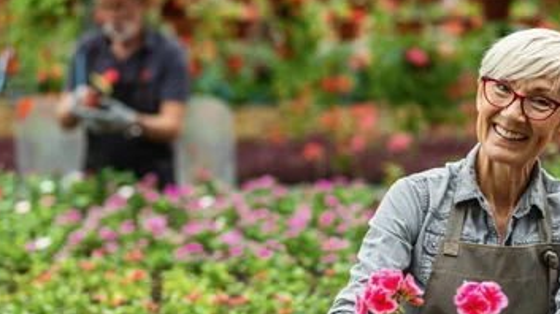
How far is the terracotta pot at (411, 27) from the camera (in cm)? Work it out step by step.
Edges: (395, 26), (423, 26)
Actual span ≈ 18.7 cm
Span in pixels = 423 − 395 = 28 px
Focal length ≈ 1400 px
Depth = focal length × actual span ÷ span in pixels = 1400 × 18.7 ÷ 28 = 935.0 cm
